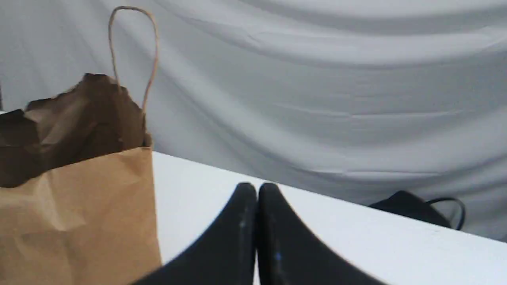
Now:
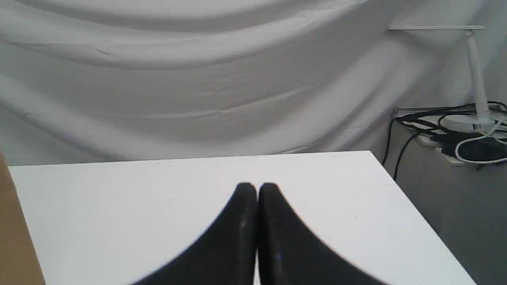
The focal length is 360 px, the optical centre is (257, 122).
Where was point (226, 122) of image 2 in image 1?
[353, 129]
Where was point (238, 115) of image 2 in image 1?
[368, 125]
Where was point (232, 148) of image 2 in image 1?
[352, 155]
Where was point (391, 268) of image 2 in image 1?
out of view
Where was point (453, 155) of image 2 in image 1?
out of view
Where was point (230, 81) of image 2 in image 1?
[369, 90]
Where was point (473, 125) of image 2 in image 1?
out of view
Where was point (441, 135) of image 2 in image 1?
out of view
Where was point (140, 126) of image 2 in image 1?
[266, 114]
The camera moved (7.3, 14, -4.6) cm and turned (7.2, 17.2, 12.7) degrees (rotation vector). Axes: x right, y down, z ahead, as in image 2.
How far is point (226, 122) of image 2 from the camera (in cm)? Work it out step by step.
Same point in image 1: (353, 129)
Lens distortion: small
With the camera's turn undone = (353, 129) rotated by (-7.2, -17.2, -12.7) degrees = (248, 165)
Parallax in y = 165 - 122 = 43 px
Pixels from centre = 165 - 122 = 43 px
Depth = (focal length · move down - pixels from centre · move ahead) / parallax = (360 · 14 - 43 · (-4.6)) / 43 = (5040 - (-197.8)) / 43 = 5237.8 / 43 = 121.8 cm
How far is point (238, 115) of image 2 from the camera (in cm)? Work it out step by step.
Same point in image 1: (368, 125)
Lens distortion: small
With the camera's turn undone = (368, 125) rotated by (-7.2, -17.2, -12.7) degrees = (261, 157)
Parallax in y = 157 - 115 = 42 px
Pixels from centre = 157 - 122 = 35 px
Depth = (focal length · move down - pixels from centre · move ahead) / parallax = (360 · 14 - 35 · (-4.6)) / 42 = (5040 - (-161)) / 42 = 5201 / 42 = 123.8 cm
